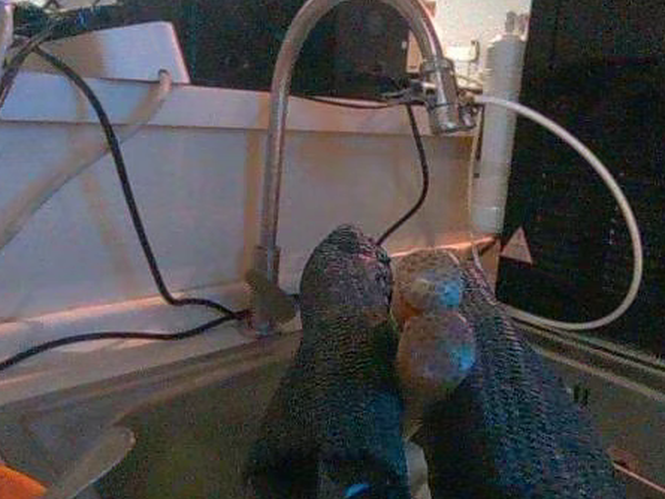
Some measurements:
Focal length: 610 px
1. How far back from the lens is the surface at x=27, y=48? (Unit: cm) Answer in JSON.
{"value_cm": 44.6}
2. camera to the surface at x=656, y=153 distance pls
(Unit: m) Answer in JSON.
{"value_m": 0.605}
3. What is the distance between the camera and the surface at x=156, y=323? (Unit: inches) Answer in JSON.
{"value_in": 22.6}
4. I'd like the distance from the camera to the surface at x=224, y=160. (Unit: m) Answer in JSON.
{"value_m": 0.593}
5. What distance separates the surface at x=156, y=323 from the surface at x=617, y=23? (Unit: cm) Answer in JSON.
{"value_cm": 54.9}
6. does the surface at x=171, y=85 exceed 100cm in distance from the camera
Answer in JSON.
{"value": false}
